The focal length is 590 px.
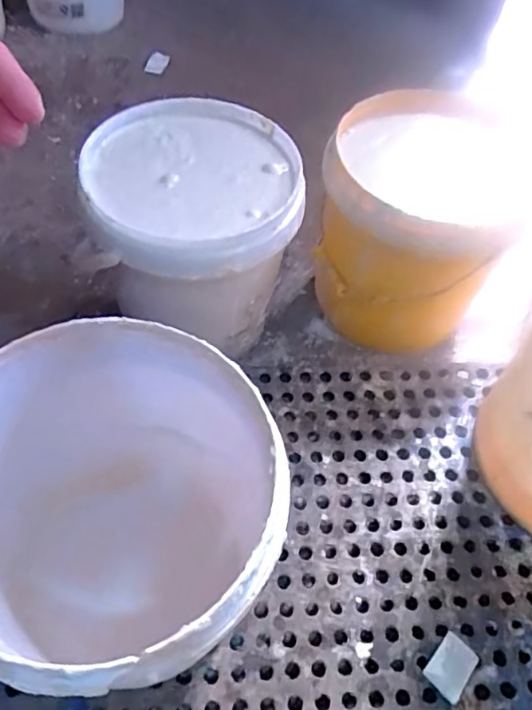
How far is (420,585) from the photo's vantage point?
621mm

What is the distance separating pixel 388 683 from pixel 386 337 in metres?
0.42

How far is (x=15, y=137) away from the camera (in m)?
0.29

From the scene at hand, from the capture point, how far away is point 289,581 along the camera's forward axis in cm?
61.0

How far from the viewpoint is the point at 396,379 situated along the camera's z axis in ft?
2.54

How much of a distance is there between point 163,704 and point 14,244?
71.3 centimetres

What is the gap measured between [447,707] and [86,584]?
0.37 meters

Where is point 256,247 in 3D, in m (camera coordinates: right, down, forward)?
(-0.011, -0.113, 0.618)

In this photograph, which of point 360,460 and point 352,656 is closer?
point 352,656

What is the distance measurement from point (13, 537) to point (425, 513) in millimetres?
443

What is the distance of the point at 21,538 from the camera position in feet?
1.87

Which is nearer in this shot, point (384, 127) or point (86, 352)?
point (86, 352)

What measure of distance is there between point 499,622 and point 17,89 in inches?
24.84

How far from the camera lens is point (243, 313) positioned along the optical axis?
0.73m

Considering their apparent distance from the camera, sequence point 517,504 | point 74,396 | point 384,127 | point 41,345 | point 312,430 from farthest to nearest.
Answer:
point 384,127 > point 312,430 > point 517,504 > point 74,396 > point 41,345

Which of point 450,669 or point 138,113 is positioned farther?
point 138,113

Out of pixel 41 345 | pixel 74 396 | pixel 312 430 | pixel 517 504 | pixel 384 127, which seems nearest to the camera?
pixel 41 345

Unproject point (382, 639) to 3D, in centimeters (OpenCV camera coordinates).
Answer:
(11.7, 28.8, 58.7)

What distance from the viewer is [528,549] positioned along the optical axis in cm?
65.2

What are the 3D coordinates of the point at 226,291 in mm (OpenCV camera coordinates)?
(-47, -74, 692)

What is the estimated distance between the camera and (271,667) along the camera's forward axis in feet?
1.85

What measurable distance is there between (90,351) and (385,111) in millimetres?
539

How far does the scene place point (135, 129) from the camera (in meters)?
0.72
